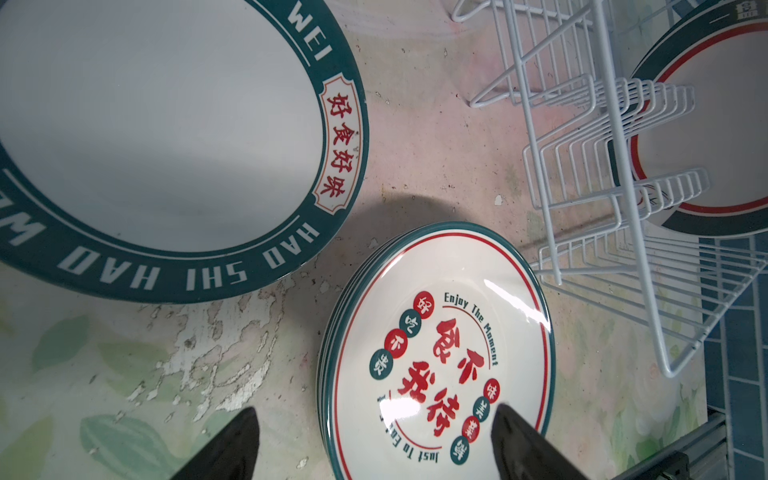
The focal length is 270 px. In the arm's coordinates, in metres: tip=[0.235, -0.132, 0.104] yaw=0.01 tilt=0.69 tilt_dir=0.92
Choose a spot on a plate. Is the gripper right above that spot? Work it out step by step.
Plate: pixel (185, 115)
Where the gripper would land: (321, 370)
Error right in the picture ≈ -0.068 m
Error up in the picture ≈ 0.124 m
Picture right, in the arm's axes = (cos(yaw), sin(yaw)) = (cos(0.01), sin(0.01)) = (1.000, 0.010)
Picture up, in the arm's axes = (-sin(yaw), cos(yaw)) = (-0.010, 1.000)
Move = error right × picture right + error up × picture up = -0.068 × (1.000, 0.010) + 0.124 × (-0.010, 1.000) = (-0.069, 0.123) m
Target = tip + move = (0.235, -0.132) + (-0.069, 0.123) = (0.166, -0.009) m
Distance to move = √((-0.069)² + 0.123²) = 0.141 m
Lined up (within 0.02 m)? 0.141 ≥ 0.02, so no
